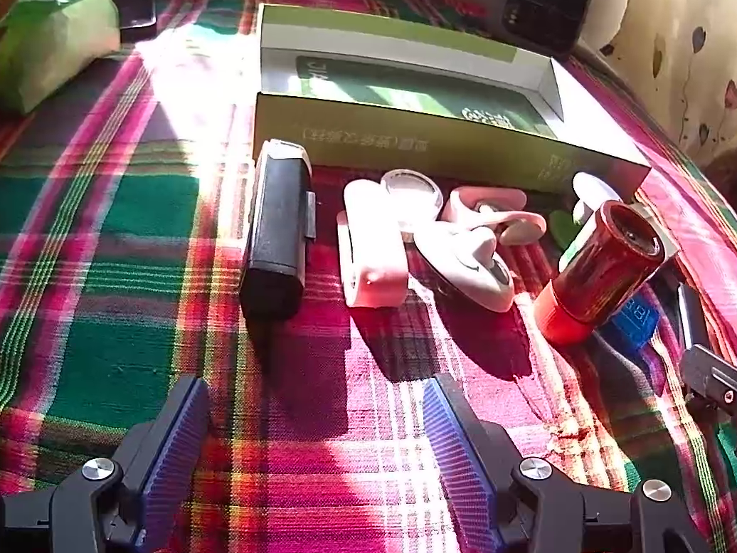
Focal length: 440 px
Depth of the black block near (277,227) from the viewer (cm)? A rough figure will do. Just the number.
14

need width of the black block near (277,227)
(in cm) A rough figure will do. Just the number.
2

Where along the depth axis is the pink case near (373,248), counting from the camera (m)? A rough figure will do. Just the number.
0.14

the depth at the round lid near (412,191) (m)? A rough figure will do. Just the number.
0.17

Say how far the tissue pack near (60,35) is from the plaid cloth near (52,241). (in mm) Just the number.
145

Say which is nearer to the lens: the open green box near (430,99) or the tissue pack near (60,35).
tissue pack

